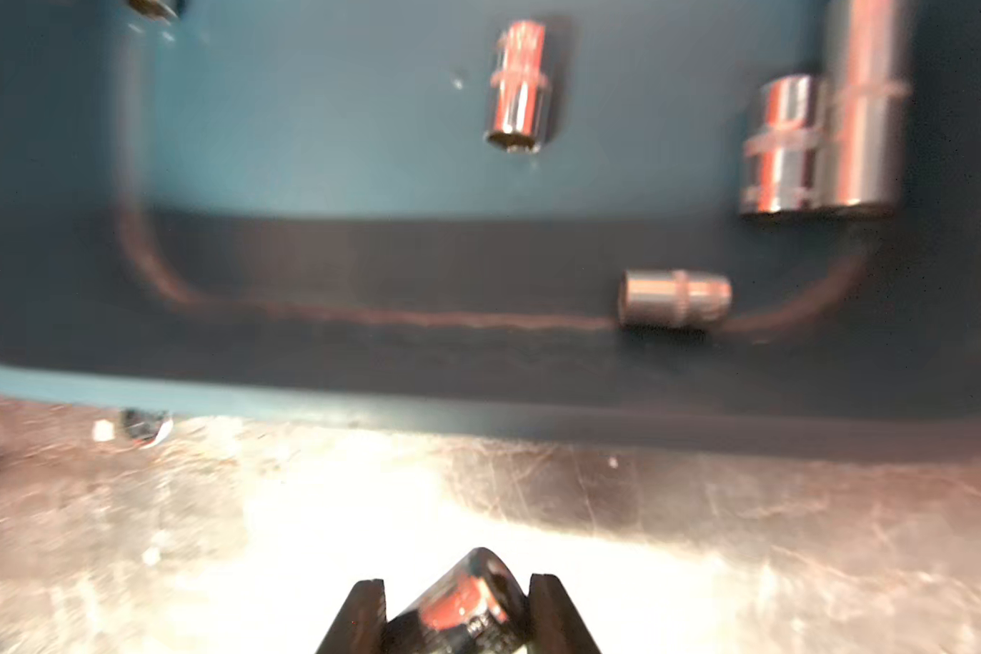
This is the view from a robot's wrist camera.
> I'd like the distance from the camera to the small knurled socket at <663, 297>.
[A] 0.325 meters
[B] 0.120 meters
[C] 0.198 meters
B
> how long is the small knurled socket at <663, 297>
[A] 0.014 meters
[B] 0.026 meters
B
